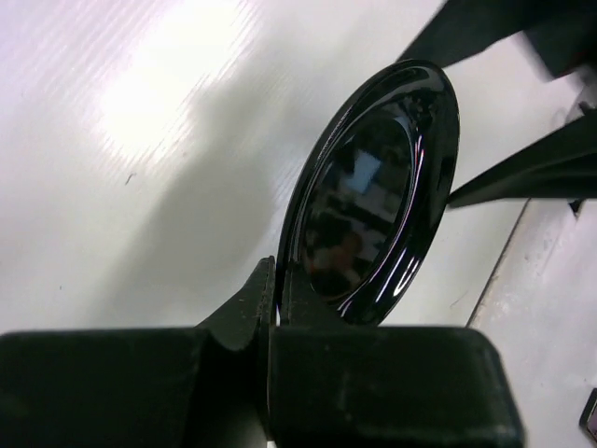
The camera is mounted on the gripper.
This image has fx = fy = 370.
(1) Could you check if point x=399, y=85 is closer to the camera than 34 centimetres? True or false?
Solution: True
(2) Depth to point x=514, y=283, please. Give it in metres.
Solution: About 0.486 metres
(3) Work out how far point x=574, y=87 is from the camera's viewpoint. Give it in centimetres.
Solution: About 51.4 centimetres
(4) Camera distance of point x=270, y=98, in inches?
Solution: About 11.4 inches
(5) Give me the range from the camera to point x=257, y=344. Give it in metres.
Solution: About 0.077 metres
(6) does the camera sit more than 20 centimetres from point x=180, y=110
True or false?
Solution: True
